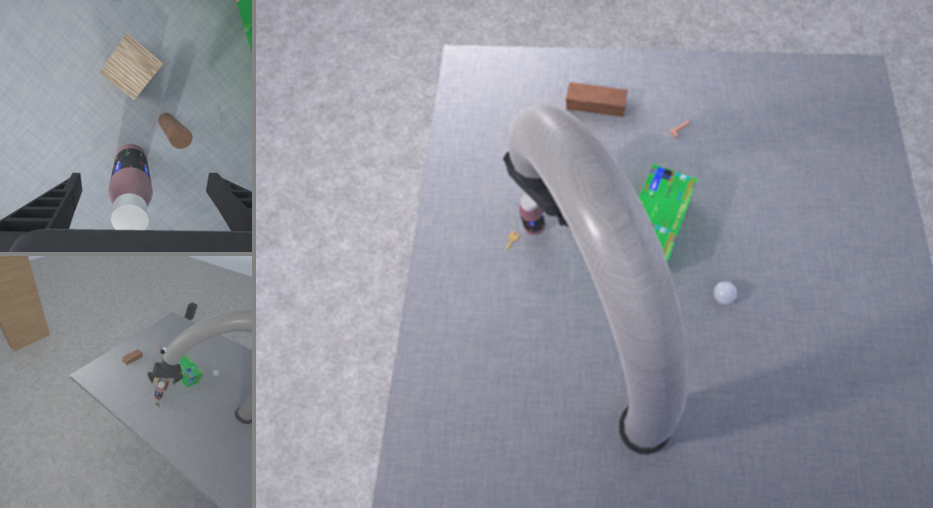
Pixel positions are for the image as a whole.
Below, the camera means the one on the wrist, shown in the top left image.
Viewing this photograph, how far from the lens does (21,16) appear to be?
0.618ft

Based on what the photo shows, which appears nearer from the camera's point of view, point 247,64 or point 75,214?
point 247,64

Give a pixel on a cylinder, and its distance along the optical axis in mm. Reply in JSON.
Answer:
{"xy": [175, 131], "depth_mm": 146}

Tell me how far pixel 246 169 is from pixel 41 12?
33.2 cm

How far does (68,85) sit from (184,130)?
0.152m

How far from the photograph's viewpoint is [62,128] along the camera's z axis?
224 millimetres

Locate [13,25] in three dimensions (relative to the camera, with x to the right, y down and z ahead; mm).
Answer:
(-138, -122, 192)

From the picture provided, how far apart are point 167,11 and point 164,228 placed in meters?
0.305

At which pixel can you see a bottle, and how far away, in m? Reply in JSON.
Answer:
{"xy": [130, 189], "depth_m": 0.142}

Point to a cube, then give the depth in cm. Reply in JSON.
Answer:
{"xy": [131, 66], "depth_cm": 15.8}

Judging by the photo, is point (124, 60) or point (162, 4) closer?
point (124, 60)

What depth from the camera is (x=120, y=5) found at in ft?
0.599

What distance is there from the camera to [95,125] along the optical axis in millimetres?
221

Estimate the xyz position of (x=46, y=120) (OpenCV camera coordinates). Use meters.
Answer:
(-0.112, -0.007, 0.222)

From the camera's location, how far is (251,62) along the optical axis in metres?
0.194

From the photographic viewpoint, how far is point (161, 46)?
0.193 m

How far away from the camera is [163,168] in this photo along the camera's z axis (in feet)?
0.771

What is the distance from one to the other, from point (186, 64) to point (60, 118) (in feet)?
0.576

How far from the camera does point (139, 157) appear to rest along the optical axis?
0.191 m

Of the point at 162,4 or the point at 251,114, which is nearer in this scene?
the point at 162,4
